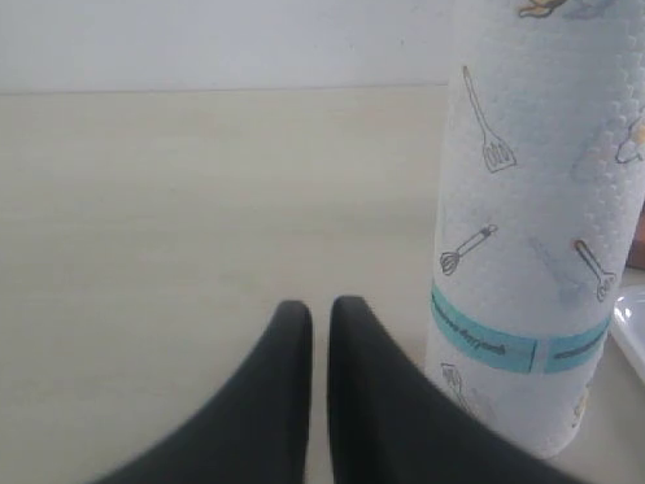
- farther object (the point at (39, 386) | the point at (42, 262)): point at (42, 262)
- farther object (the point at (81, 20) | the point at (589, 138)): point at (81, 20)
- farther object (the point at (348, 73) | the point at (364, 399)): point at (348, 73)
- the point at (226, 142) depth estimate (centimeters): 57
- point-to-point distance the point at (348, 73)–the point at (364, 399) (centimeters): 61
